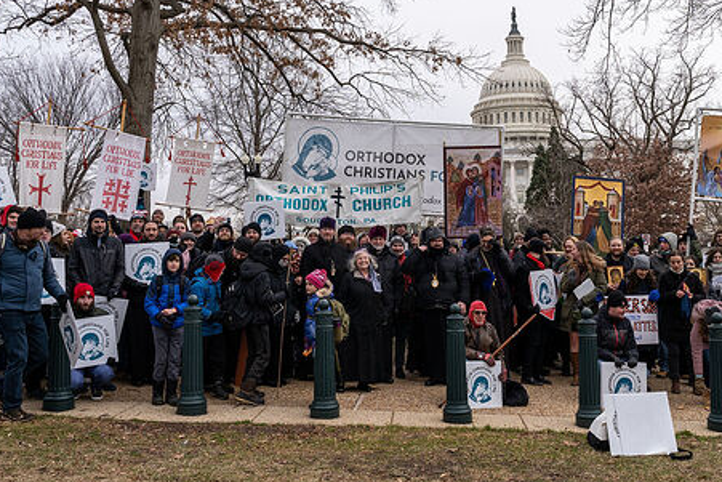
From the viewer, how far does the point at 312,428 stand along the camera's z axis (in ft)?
26.2

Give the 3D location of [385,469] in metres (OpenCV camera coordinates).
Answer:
(0.21, 1.87, 6.50)

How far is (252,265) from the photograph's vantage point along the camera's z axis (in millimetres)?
9364

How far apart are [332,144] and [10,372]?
658 centimetres

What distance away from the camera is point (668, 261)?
1065cm

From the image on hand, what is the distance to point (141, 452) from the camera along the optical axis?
7086 mm

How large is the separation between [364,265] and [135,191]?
447cm

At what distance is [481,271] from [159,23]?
385 inches

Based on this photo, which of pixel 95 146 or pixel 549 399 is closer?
pixel 549 399

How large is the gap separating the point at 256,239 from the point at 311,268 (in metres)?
0.94

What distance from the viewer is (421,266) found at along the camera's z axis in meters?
10.4

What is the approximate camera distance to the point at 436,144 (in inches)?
526

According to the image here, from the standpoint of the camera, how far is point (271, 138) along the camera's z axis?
127ft

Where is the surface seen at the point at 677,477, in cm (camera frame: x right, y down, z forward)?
(260, 195, 627)

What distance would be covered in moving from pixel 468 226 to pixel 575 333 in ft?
7.79

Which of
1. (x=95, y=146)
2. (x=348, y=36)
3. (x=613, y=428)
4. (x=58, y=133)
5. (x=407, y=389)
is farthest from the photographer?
(x=95, y=146)

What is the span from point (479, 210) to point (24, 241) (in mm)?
6389

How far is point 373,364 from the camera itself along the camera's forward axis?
1025cm

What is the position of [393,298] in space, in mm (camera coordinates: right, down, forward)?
(443, 772, 10536)

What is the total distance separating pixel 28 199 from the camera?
1150cm

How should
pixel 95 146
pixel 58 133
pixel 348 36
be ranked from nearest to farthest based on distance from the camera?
pixel 58 133 → pixel 348 36 → pixel 95 146

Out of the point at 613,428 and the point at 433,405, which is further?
the point at 433,405

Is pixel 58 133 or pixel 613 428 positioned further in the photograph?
pixel 58 133
